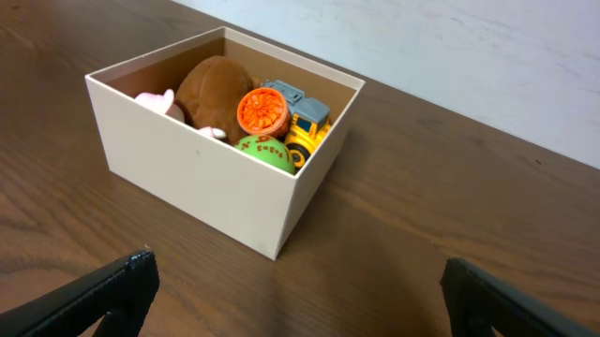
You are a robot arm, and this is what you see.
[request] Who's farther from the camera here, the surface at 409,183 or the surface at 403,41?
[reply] The surface at 403,41, it's more distant.
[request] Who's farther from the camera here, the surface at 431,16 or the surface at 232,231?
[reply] The surface at 431,16, it's more distant.
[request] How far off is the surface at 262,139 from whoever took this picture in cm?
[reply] Maybe 27.3 cm.
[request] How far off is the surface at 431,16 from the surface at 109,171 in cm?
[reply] Approximately 51.9 cm.
